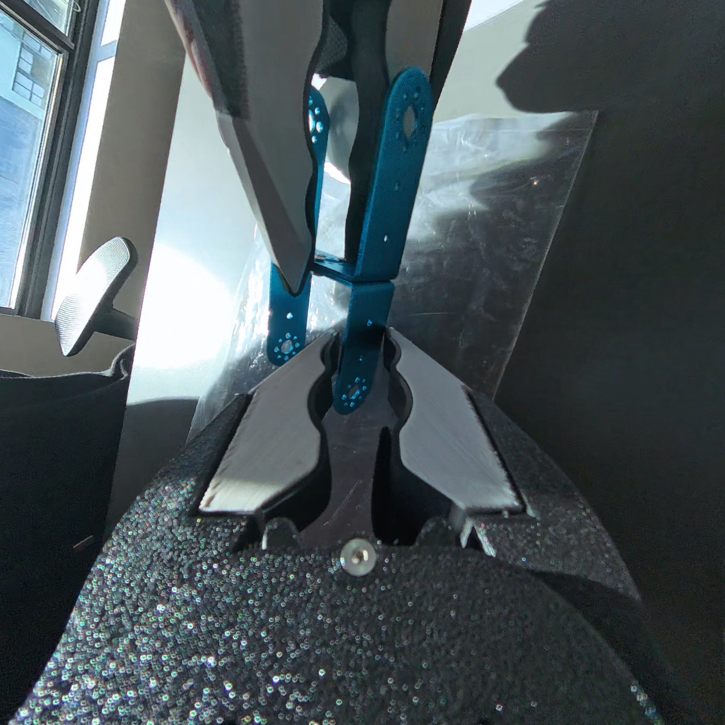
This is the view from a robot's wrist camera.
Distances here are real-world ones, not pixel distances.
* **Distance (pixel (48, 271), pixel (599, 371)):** 1.88 m
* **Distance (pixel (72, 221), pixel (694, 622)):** 1.86 m
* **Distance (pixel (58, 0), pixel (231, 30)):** 2.28 m
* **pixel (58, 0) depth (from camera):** 1.29 m
